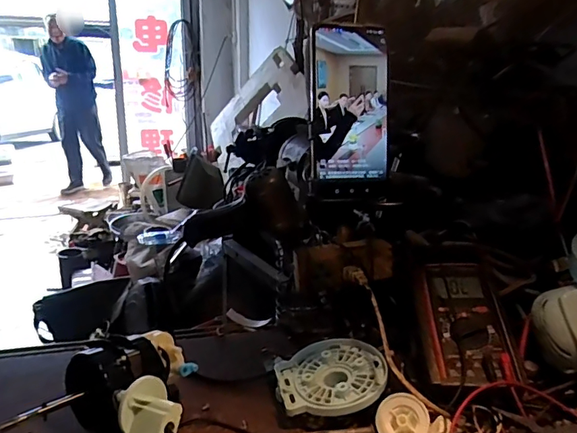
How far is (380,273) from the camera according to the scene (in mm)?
638

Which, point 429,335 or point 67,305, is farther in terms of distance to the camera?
point 67,305

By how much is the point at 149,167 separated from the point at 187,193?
2.016 feet

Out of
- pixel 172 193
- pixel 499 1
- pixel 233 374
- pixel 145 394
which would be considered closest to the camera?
pixel 145 394

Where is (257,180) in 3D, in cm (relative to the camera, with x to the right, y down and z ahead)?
(-4.1, -4.7, 61.2)

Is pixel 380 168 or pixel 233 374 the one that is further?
pixel 233 374

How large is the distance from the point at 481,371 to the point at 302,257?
0.247 metres

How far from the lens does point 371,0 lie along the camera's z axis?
1.885m

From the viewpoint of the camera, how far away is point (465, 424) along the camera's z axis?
19.88 inches

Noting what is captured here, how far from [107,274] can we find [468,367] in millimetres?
2272

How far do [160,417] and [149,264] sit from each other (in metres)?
1.692

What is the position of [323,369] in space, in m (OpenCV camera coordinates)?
(0.041, 0.179, 0.550)

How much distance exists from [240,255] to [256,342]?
502 mm

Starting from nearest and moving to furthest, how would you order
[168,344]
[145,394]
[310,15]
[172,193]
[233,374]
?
[145,394], [168,344], [233,374], [310,15], [172,193]

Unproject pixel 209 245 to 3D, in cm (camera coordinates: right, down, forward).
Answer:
(-32.2, 11.6, 191.4)

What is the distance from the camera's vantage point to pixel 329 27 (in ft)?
1.441

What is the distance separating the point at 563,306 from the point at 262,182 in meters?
0.389

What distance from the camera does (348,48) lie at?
439mm

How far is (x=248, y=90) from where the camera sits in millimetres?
2571

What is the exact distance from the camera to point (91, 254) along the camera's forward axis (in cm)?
270.8

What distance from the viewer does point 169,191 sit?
2684 mm

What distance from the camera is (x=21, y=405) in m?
0.502
